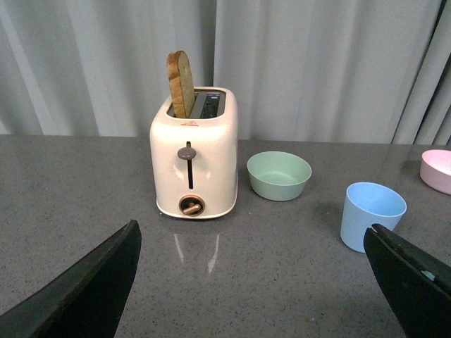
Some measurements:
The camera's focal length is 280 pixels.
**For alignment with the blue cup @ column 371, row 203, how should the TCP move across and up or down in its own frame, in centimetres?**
Go 21.6 centimetres to the right and 18.6 centimetres down.

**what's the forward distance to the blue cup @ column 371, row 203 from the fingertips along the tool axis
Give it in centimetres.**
27.0 centimetres along the approach axis.

